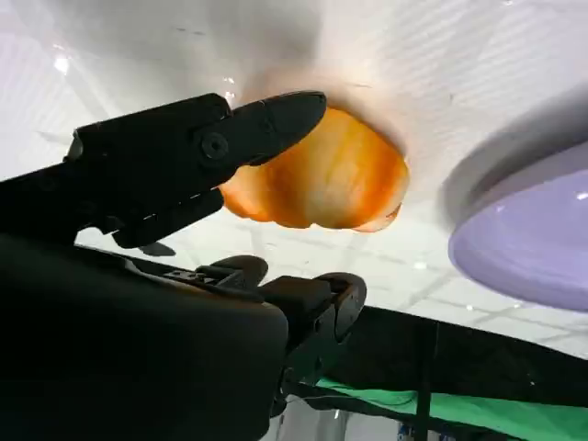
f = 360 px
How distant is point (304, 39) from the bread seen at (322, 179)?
5.4 centimetres
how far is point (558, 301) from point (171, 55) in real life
28.7 centimetres
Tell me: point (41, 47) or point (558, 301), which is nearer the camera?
point (41, 47)
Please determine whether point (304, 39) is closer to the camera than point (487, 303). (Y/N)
Y
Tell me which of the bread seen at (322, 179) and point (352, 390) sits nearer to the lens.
the bread seen at (322, 179)
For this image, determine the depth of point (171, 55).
15.6 centimetres
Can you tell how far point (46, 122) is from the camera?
23.0 centimetres
